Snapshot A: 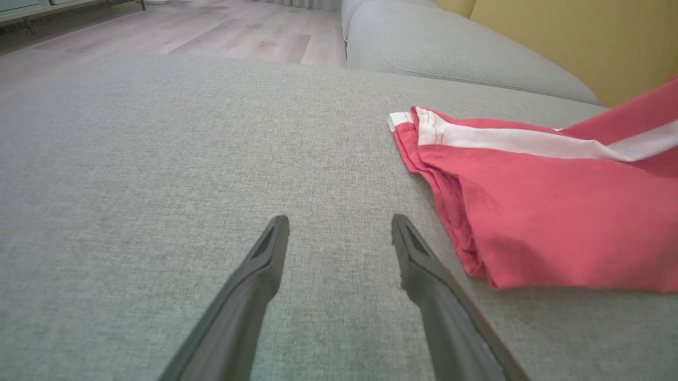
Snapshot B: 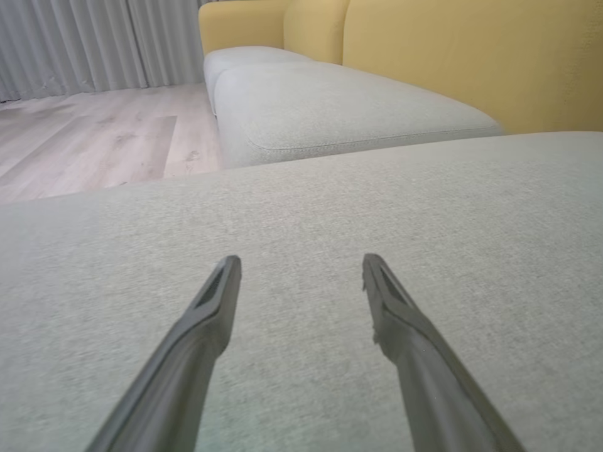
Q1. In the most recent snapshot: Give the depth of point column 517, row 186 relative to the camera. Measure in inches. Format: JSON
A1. {"answer_in": 10.5}

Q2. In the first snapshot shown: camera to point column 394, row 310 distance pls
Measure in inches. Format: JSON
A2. {"answer_in": 4.6}

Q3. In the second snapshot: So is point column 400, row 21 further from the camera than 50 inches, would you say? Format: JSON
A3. {"answer": false}

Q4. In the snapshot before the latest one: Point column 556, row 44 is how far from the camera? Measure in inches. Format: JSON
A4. {"answer_in": 29.9}

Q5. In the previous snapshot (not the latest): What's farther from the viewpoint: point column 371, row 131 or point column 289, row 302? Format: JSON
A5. {"answer": "point column 371, row 131"}

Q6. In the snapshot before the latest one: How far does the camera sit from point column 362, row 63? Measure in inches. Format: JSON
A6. {"answer_in": 29.8}

